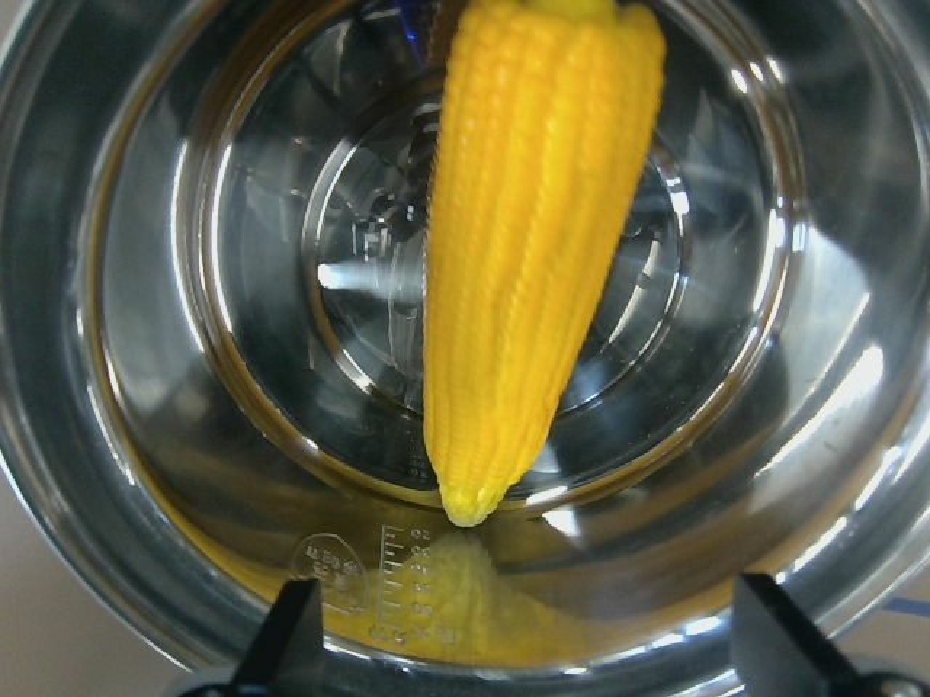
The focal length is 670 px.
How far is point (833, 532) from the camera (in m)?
0.191
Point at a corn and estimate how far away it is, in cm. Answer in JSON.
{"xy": [554, 80], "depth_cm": 15.6}
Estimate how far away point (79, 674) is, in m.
0.343
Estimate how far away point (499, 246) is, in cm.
17.3
